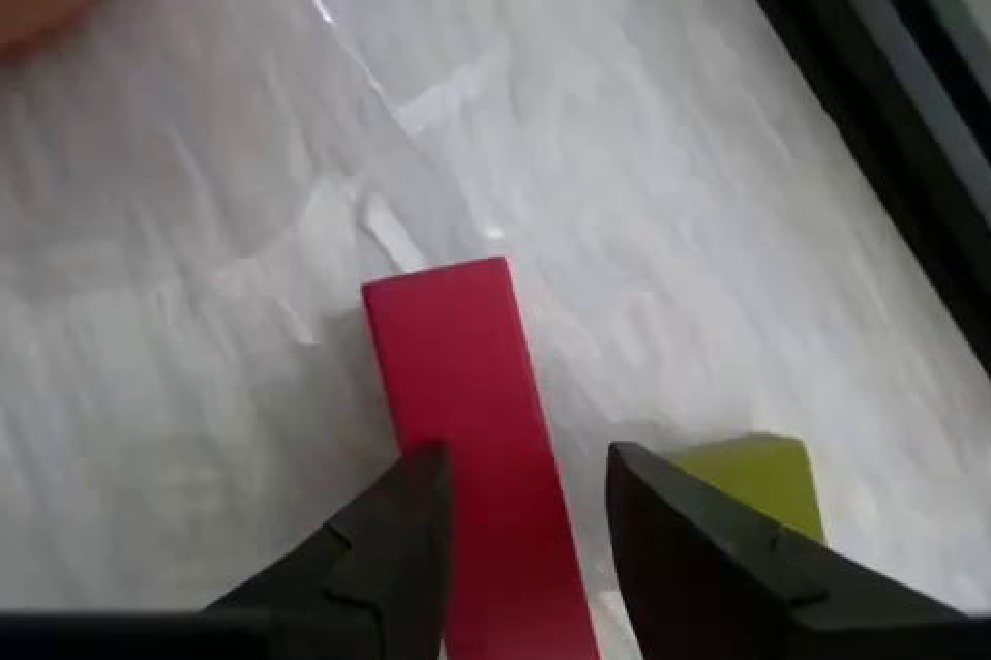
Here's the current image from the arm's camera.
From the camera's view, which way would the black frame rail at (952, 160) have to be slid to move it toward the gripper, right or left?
left
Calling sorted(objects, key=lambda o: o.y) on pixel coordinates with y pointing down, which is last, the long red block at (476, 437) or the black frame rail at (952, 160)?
the long red block
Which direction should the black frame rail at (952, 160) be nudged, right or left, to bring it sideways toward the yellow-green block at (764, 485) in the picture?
left
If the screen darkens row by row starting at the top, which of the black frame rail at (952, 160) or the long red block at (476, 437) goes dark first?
the black frame rail
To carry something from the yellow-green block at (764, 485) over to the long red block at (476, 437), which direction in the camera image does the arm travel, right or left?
left
